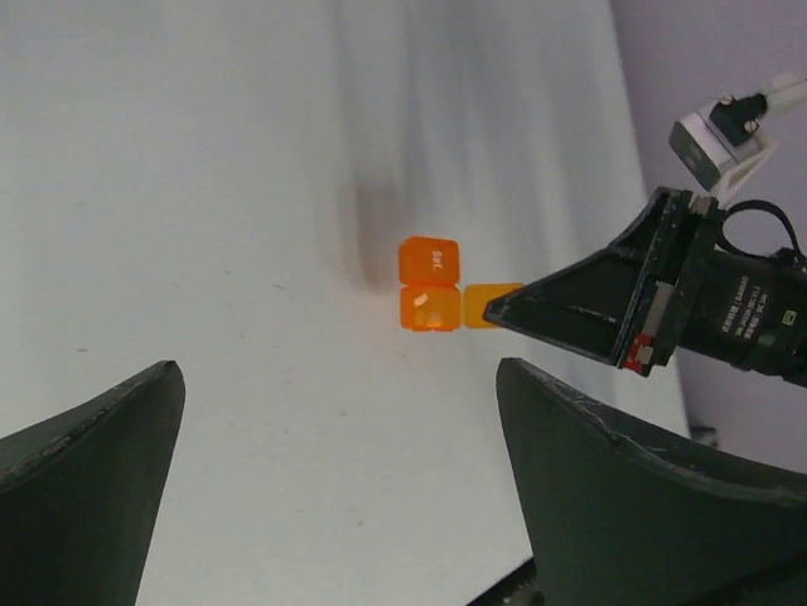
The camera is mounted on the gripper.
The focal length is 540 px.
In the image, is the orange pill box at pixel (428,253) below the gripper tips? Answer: No.
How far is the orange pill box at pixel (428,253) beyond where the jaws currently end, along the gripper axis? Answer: It's 164mm.
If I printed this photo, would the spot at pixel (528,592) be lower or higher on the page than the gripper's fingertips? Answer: The spot at pixel (528,592) is lower in the photo.
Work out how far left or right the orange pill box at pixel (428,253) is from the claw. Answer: About 55mm to the right, I think.
